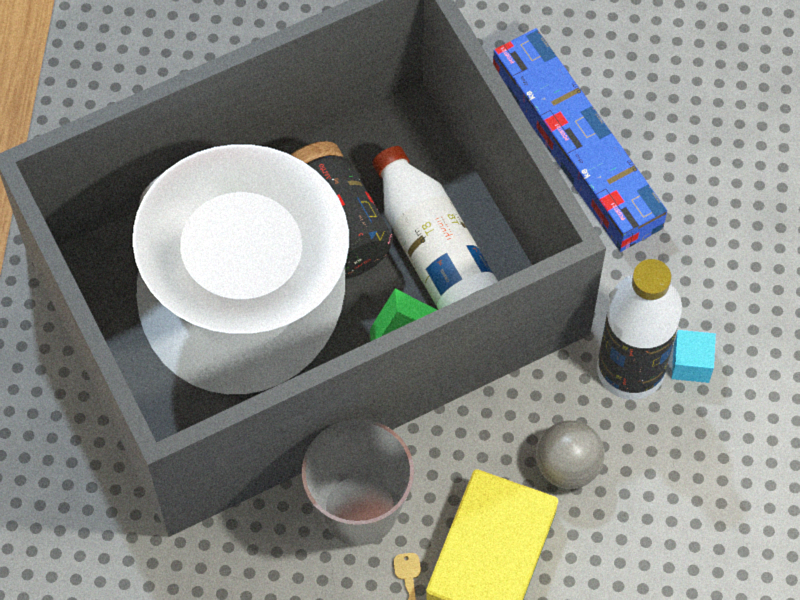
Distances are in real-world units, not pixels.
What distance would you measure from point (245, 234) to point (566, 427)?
30.8 centimetres

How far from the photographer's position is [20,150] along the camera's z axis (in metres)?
1.848

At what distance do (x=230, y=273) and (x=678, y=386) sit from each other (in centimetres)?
39.7

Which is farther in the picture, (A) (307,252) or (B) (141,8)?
(B) (141,8)

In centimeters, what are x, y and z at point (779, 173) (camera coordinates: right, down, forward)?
(33.8, -11.3, 202.9)

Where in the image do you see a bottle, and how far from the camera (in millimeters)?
[639,331], 1818 millimeters

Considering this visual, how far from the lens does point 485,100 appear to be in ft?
6.227

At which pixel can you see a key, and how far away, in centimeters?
[407,571], 187.1 centimeters

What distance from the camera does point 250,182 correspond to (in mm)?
1892

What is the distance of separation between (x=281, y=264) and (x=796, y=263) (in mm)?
462

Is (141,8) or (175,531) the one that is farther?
(141,8)

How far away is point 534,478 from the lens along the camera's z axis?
1909mm

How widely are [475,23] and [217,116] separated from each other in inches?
11.46

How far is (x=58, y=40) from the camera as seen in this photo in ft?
6.852

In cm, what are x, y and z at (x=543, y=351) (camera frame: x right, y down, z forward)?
(12.2, 4.4, 194.3)

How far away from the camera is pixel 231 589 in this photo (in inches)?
73.58

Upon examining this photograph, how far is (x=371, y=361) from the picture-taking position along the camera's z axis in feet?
5.821

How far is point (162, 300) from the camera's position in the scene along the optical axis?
5.993 ft
